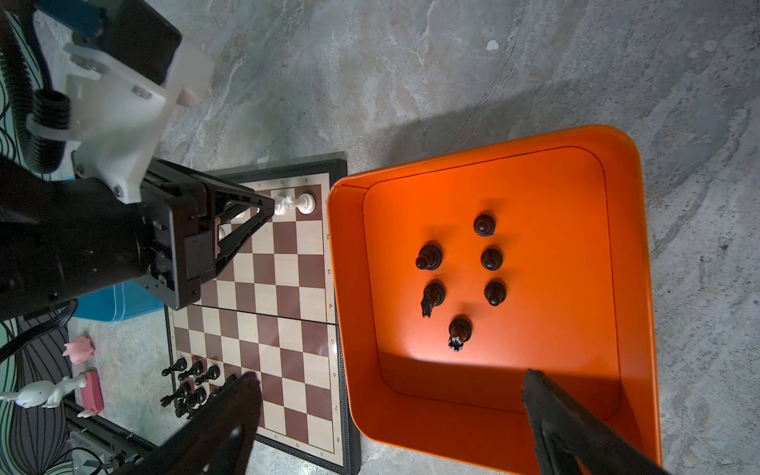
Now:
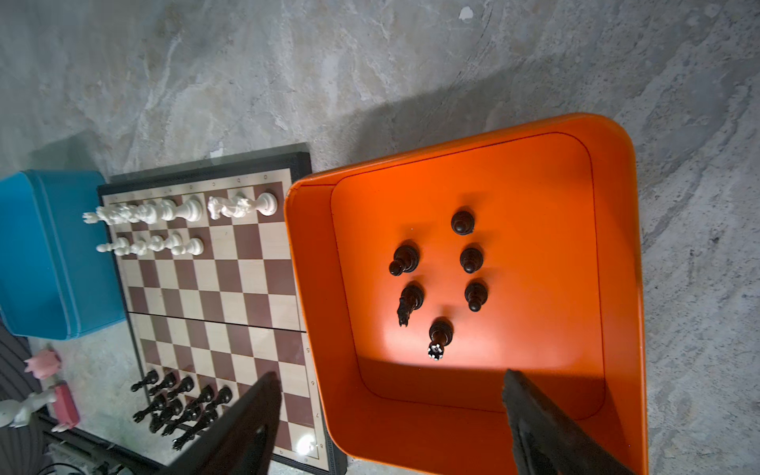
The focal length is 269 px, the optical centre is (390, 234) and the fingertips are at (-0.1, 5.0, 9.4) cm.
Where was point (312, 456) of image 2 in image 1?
[328, 450]
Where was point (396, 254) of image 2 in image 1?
[422, 252]
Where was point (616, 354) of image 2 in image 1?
[630, 355]
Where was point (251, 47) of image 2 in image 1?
[303, 70]
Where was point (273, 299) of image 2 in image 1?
[303, 291]
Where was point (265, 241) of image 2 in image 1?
[301, 237]
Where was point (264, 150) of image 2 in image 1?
[306, 157]
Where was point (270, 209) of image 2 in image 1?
[308, 208]
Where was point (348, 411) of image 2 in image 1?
[369, 401]
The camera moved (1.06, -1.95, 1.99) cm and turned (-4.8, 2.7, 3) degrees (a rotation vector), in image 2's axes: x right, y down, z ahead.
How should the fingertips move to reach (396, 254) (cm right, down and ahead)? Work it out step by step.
Same point in image 1: (422, 252)
Lens distortion: small
With the camera's turn undone = (422, 252) rotated by (4.8, -2.7, -3) degrees = (409, 228)
Shift in y = 228 - 254 = -26 px
Pixels from centre = 228 - 234 = -6 px
Depth = (focal length * move down - pixels from centre * move ahead) / shift = (269 * (-1.95) - (-6) * 1.99) / (-26) = (-524.55 - (-11.94)) / (-26) = -512.61 / (-26) = 19.7 cm
Right of the camera = (x - centre x) * depth / focal length = (396 - 390) * 19.7 / 269 = 0.4 cm
Down from the camera = (y - centre y) * depth / focal length = (254 - 234) * 19.7 / 269 = 1.5 cm
Offset = (right, down, depth) - fingertips = (0.4, 1.5, 19.7) - (-0.1, 5.0, 9.4) = (0.5, -3.5, 10.3) cm
Is that point where the fingertips would close? no
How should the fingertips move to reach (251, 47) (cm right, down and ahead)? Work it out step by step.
Same point in image 1: (303, 70)
Lens distortion: small
With the camera's turn undone = (303, 70) rotated by (4.8, -2.7, -3) degrees = (273, 40)
Shift in x = 273 - 251 = 22 px
Pixels from centre = 273 - 390 = -117 px
Depth = (focal length * move right - pixels from centre * move ahead) / shift = (269 * 1.06 - (-117) * 1.99) / 22 = (285.14 - (-232.83)) / 22 = 517.97 / 22 = 23.5 cm
Right of the camera ~ -12.3 cm
Down from the camera ~ -15.4 cm
Offset = (right, down, depth) - fingertips = (-12.3, -15.4, 23.5) - (-0.1, 5.0, 9.4) = (-12.2, -20.4, 14.1) cm
Is that point where the fingertips would close? no
